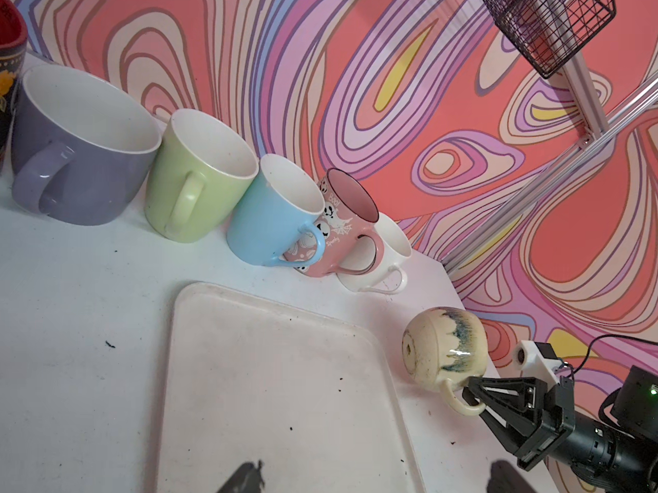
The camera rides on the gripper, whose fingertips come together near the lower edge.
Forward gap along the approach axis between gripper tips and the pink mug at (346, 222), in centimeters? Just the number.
35.0

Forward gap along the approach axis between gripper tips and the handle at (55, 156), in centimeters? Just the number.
18.7

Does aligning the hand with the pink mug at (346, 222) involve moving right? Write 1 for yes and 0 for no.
0

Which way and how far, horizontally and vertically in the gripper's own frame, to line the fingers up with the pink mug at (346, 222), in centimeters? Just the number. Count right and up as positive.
[-3.0, -3.6]

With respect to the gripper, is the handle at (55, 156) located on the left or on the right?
left

